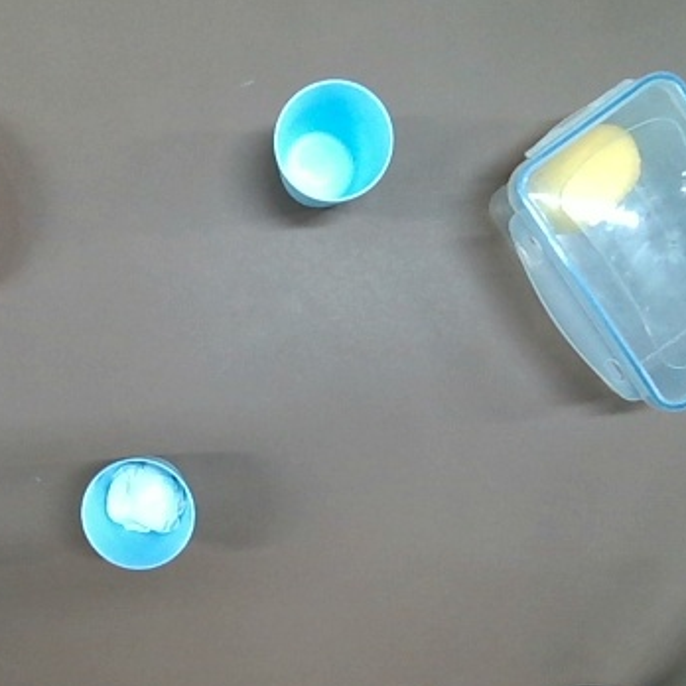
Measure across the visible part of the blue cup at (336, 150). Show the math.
True size ~ 8.4 cm
Endpoints: (314, 83), (352, 197)
Size in the image = sqrt((352 - 314)**2 + (197 - 83)**2) = 120 px
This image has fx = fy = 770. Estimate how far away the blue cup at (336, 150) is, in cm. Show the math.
Depth = focal length * true size / size in the image = 770 * 8.4 / 120 = 53.9 cm
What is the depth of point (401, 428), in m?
0.59
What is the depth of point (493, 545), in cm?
60.1
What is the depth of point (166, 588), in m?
0.60
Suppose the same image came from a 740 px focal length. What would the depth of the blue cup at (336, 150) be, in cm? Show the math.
Depth = focal length * true size / size in the image = 740 * 8.4 / 120 = 51.8 cm
